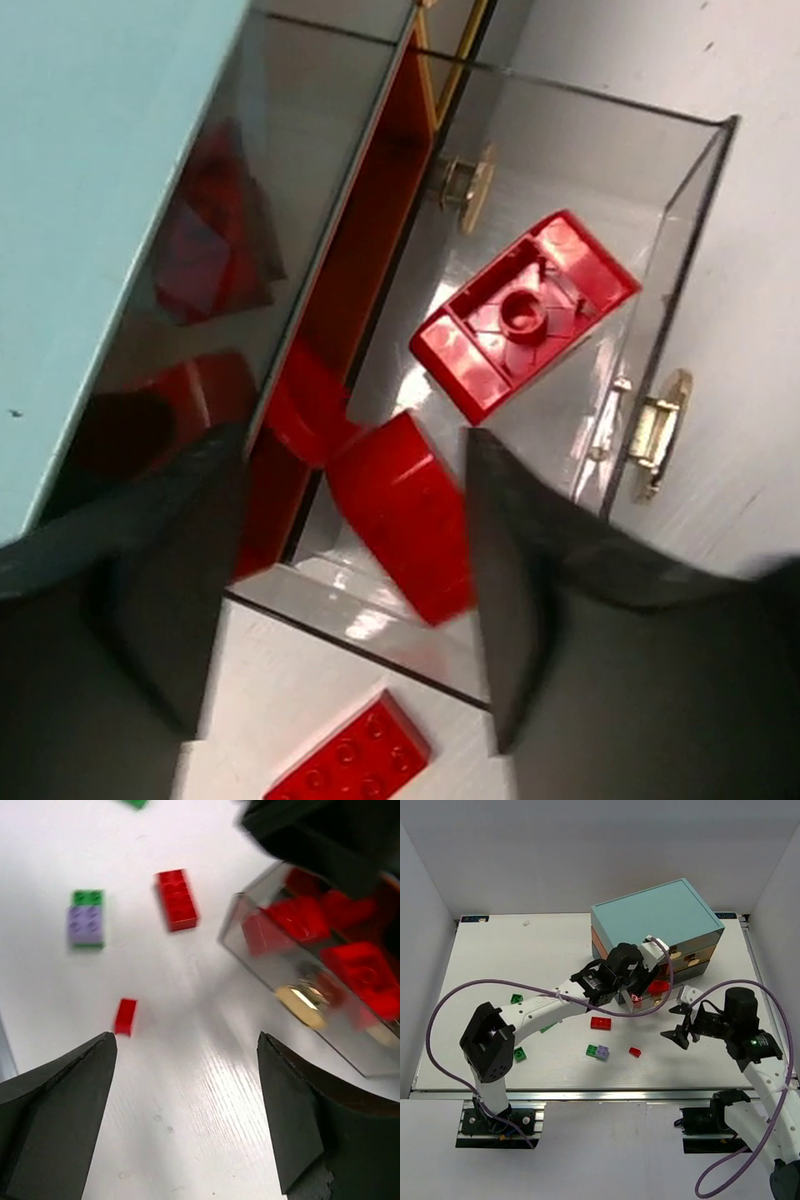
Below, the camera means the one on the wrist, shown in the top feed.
**Question:** How far to the left or right of where the gripper is pointing is the tilted red lego near <406, 512>? Tell me briefly.
**Answer:** Probably 1.4 centimeters to the right.

**Question:** What's the z-distance of the tilted red lego near <406, 512> from the camera? Tell me briefly.
**Answer:** Looks like 22.2 centimeters.

**Question:** Are the gripper fingertips closer than 10 centimeters to the red brick near <350, 759>? Write 1 for yes and 0 for no.
**Answer:** 0

